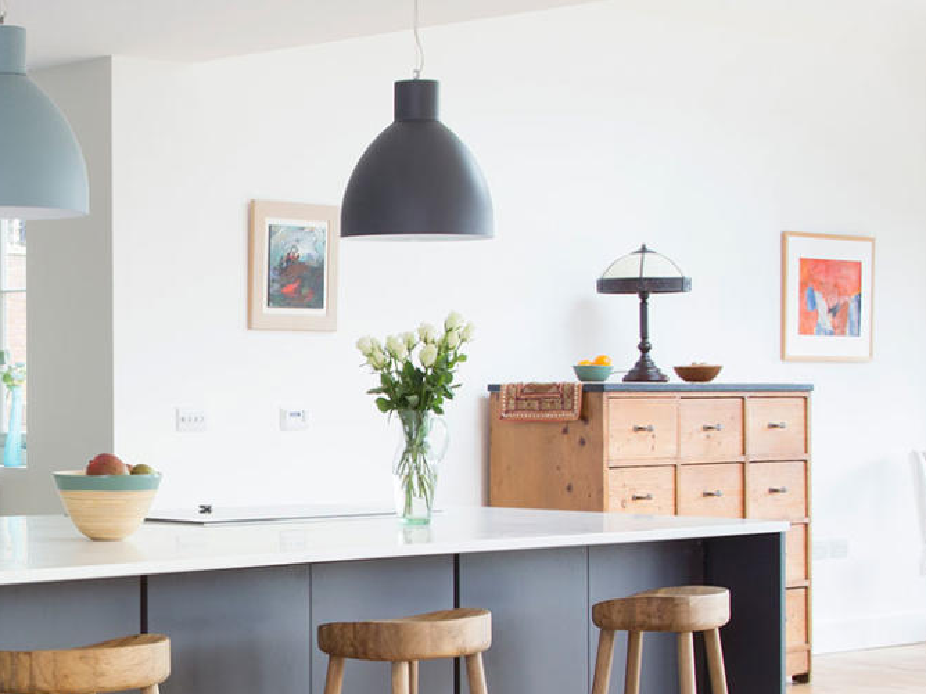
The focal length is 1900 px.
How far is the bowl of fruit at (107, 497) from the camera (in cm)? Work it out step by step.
Edge pixels: (54, 480), (160, 480)
Real size ≈ 22.3 cm
Size in pixels = 160 − 54 = 106 px
Distance from the camera = focal length × real size ÷ size in pixels = 1900 × 22.3 ÷ 106 = 399.7 cm
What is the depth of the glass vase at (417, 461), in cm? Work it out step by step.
Edge pixels: (423, 412), (419, 527)
Real size ≈ 28.0 cm
Size in pixels = √((423 − 419)² + (527 − 412)²) = 115 px
Distance from the camera = focal length × real size ÷ size in pixels = 1900 × 28.0 ÷ 115 = 462.6 cm
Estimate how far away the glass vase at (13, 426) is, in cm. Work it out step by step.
Edge pixels: (16, 386), (13, 468)
Real size ≈ 30.9 cm
Size in pixels = √((16 − 13)² + (468 − 386)²) = 82 px
Distance from the camera = focal length × real size ÷ size in pixels = 1900 × 30.9 ÷ 82 = 716.0 cm
